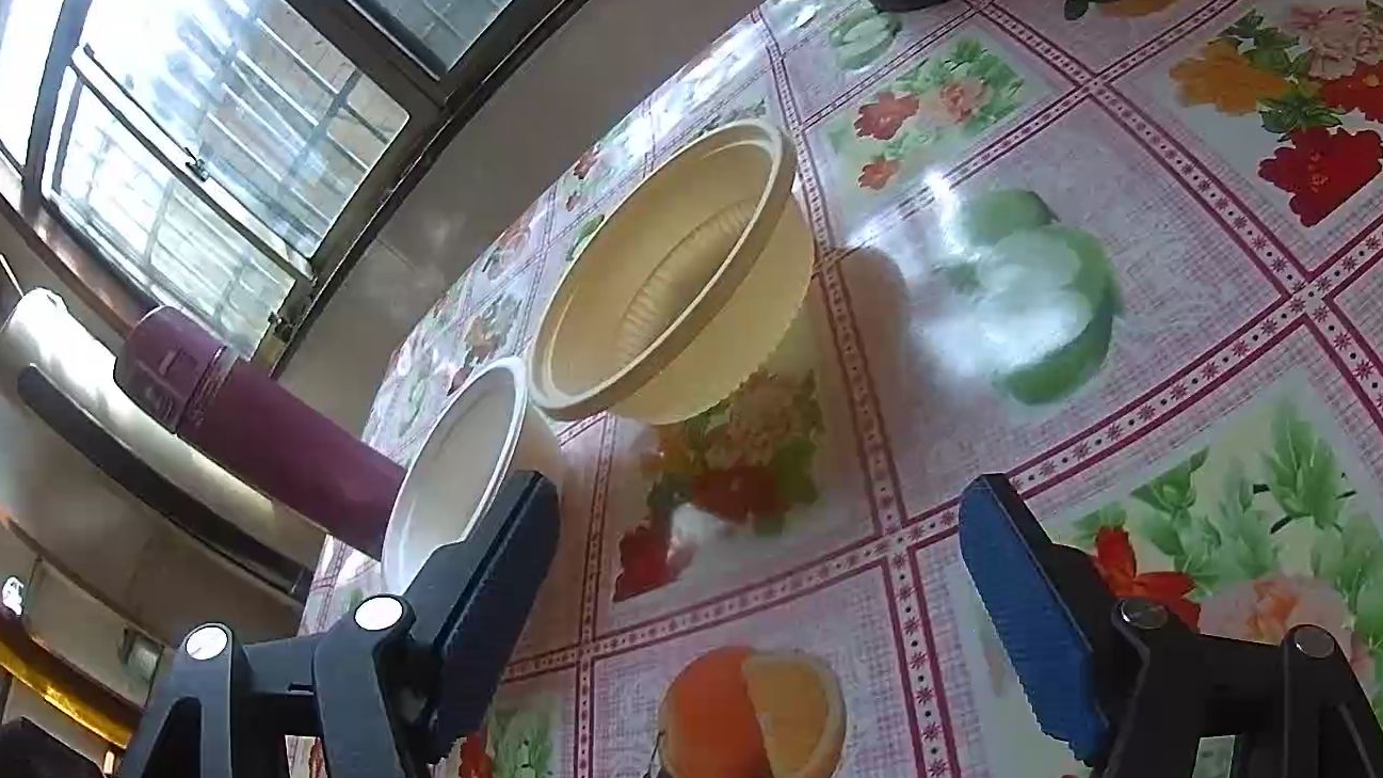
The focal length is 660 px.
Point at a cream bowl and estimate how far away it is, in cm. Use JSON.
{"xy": [677, 280], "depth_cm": 31.2}
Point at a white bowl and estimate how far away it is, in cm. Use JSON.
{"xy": [459, 462], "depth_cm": 31.5}
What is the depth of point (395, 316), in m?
1.454
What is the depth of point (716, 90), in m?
0.479
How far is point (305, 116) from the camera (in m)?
1.304
